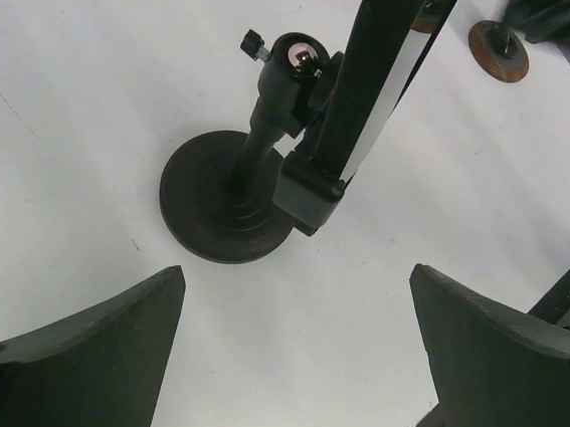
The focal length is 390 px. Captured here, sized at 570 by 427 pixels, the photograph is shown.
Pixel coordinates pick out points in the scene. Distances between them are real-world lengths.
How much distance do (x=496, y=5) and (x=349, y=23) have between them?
0.257 meters

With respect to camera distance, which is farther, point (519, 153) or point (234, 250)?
point (519, 153)

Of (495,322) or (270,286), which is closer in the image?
(495,322)

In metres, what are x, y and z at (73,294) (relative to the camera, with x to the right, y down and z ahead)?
(-0.144, 0.056, 0.271)

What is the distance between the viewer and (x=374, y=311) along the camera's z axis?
33.5 cm

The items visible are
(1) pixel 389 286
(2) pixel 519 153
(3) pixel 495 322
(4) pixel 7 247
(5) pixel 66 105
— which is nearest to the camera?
(3) pixel 495 322

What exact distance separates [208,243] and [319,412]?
0.507ft

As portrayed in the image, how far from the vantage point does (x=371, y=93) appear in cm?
11.2

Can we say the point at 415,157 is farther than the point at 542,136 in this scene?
No

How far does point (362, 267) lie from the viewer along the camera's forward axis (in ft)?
1.132

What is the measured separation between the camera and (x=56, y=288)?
0.269 m

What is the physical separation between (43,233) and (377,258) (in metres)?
0.264

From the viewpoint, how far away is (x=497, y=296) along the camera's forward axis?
1.251 ft

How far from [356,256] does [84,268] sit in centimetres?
21.4

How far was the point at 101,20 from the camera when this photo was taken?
343 millimetres

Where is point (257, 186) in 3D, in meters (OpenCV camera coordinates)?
(-0.022, -0.022, 0.326)

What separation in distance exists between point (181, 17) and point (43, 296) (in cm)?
26.7

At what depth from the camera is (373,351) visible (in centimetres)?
32.4

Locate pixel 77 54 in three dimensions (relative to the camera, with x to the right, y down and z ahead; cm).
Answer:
(-16.8, -12.9, 32.6)

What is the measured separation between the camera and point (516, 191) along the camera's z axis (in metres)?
0.434

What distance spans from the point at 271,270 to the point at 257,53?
18.3 centimetres

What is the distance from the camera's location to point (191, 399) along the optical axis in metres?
0.272

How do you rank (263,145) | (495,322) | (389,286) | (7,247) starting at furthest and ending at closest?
(389,286) → (7,247) → (263,145) → (495,322)
